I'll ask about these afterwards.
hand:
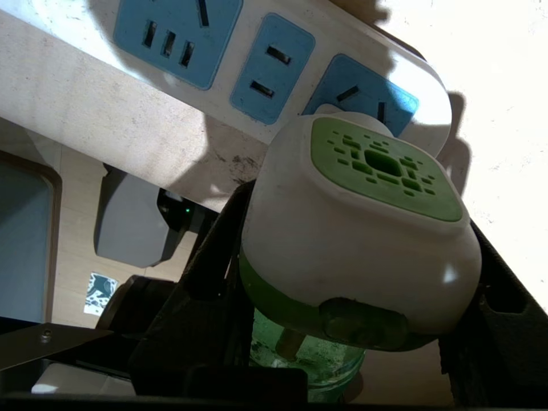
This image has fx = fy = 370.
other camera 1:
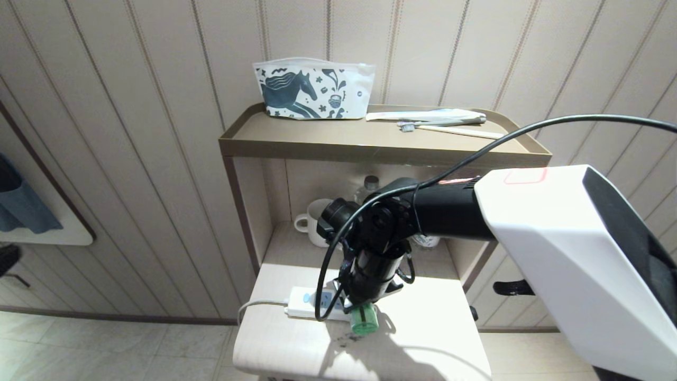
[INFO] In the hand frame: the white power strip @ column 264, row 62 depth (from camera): 14.1 centimetres
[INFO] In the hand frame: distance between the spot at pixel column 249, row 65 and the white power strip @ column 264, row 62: 0.6 centimetres
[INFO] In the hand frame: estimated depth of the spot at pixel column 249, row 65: 14.2 centimetres
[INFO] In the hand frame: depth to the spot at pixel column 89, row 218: 122.4 centimetres
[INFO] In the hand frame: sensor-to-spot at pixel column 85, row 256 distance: 133.3 centimetres
